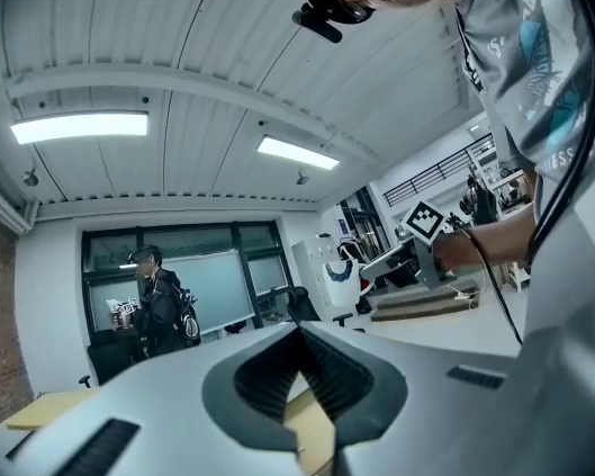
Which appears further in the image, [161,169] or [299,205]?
[299,205]

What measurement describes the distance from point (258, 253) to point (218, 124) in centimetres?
253.8

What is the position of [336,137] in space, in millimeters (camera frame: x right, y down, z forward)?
(548, -1404, 2144)

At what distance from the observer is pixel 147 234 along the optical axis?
232.6 centimetres

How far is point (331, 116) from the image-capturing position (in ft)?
6.208

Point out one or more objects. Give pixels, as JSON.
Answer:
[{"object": "person", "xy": [158, 299]}]

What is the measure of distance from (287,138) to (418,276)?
91.92 inches

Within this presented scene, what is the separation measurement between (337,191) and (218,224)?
2833mm

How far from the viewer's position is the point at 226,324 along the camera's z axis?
8.698 feet

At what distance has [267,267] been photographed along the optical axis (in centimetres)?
358.7

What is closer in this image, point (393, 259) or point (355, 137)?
point (393, 259)

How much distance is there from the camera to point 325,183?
3615 mm

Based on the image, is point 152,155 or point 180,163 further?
point 180,163

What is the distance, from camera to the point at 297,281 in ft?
11.724

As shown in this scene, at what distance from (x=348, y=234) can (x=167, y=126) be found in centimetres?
462.4

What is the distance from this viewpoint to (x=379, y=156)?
3027 mm

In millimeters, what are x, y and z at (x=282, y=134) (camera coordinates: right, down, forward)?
(-192, -1353, 2013)

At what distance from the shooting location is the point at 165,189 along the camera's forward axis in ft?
7.099
